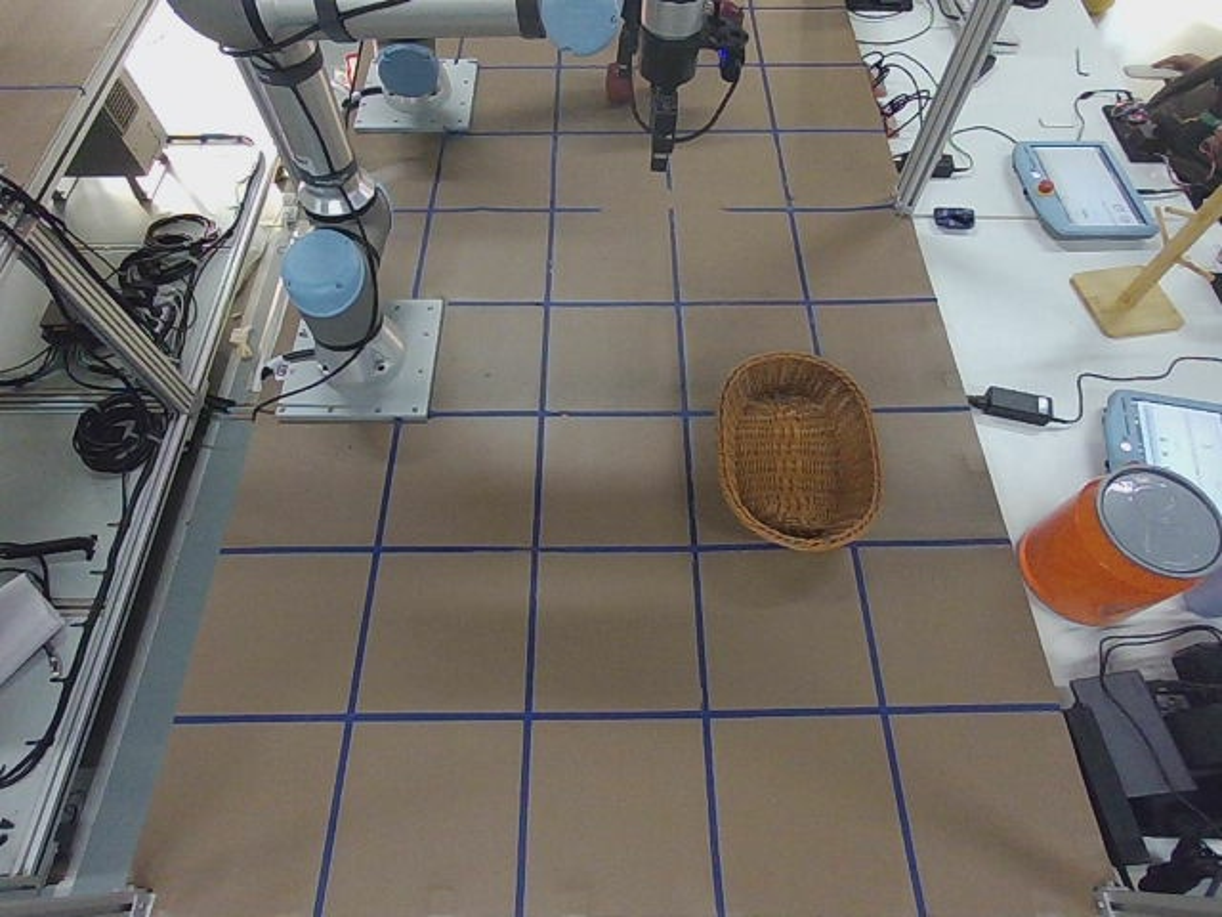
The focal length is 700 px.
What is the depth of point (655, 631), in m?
1.000
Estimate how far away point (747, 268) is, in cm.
134.6
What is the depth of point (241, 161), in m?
2.491
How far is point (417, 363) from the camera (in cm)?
122.0
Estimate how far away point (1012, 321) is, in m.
1.371
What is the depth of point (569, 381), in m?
1.218
